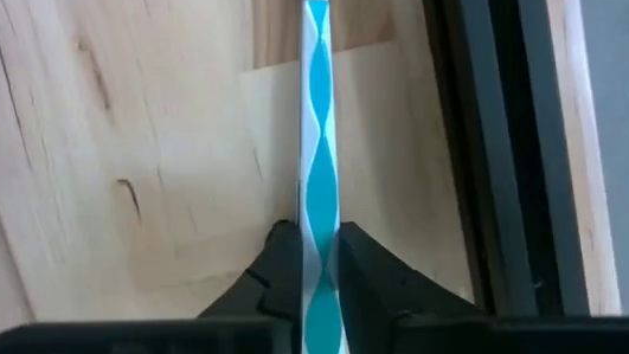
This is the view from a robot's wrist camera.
**How far does the black frame rail at x=482, y=145 lie from the point of view of this shot?**
About 3.5 in

**Give the depth of the teal-and-white utensil at x=318, y=145 relative to the camera.**
About 3.9 in

**Estimate the distance from the camera to point x=61, y=240.**
About 4.3 in

**Quick sanity check: point x=316, y=141 more than 2 in out from the camera?**
Yes

**I'd like the distance from the camera to point x=387, y=94.**
About 4.0 in

**Let me know the depth of point x=242, y=340.**
About 1.3 in

**Guess how far point x=21, y=179 is from the lens.**
About 4.2 in

